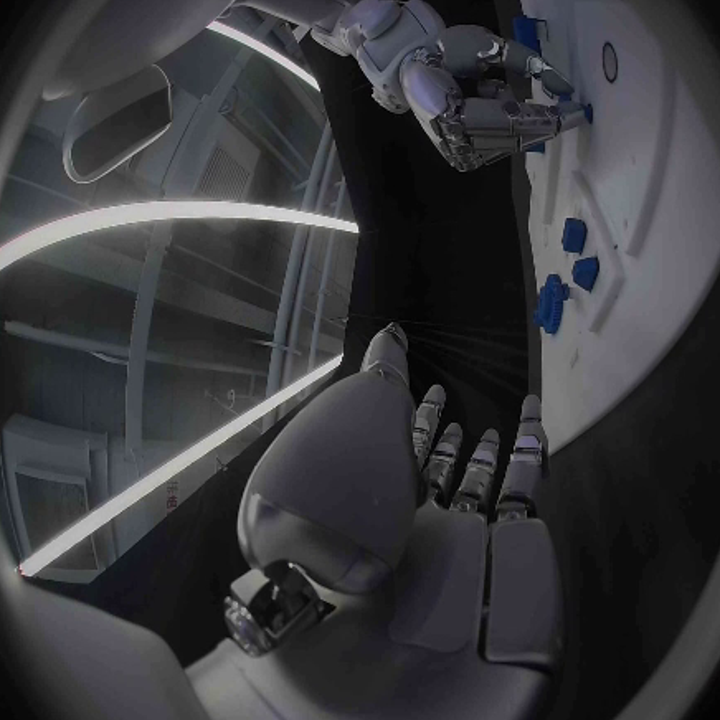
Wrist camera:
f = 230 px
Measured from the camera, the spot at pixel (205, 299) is 1.69 m away.
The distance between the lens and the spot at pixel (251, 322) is 2.04 m.
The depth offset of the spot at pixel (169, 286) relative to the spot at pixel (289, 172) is -0.86 m.
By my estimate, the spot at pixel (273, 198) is 2.23 m from the camera.
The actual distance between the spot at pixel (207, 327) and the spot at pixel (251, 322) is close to 0.44 m.
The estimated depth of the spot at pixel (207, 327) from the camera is 1.82 m.
